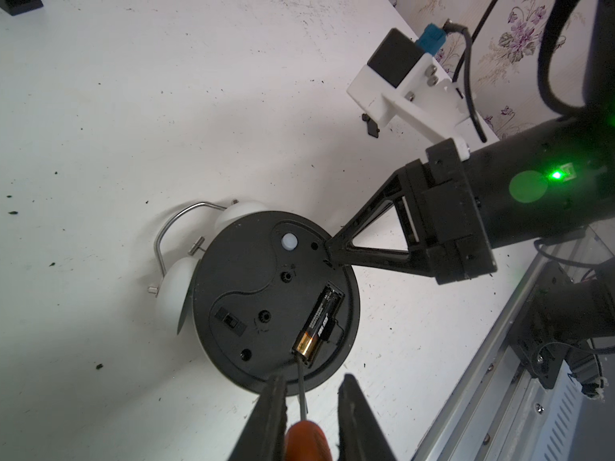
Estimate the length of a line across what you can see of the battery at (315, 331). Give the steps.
Actual size ≈ 5.2 cm
Edges: (302, 358), (338, 289)
Size in the image = sqrt((338 - 302)^2 + (358 - 289)^2) = 78 px
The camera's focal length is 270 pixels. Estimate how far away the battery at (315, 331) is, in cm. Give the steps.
Depth = focal length * actual size / size in the image = 270 * 5.2 / 78 = 18.0 cm
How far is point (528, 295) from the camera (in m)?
0.375
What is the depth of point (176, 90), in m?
0.277
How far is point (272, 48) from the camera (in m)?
0.366
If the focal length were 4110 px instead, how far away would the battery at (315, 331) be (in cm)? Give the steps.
Depth = focal length * actual size / size in the image = 4110 * 5.2 / 78 = 274.0 cm
